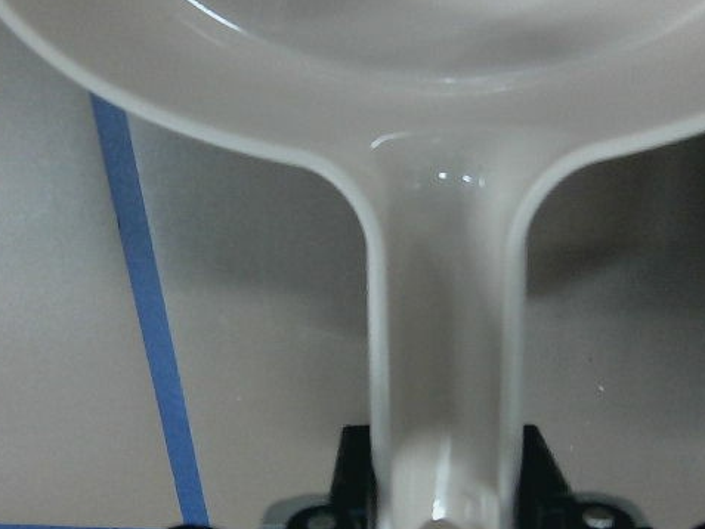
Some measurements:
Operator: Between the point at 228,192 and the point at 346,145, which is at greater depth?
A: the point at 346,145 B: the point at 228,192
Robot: B
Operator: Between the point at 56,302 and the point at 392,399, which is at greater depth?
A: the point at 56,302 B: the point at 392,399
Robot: A
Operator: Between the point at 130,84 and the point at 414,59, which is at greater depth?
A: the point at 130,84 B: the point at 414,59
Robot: B
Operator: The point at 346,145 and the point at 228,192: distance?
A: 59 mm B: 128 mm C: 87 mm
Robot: A
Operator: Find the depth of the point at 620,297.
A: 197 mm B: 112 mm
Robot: A
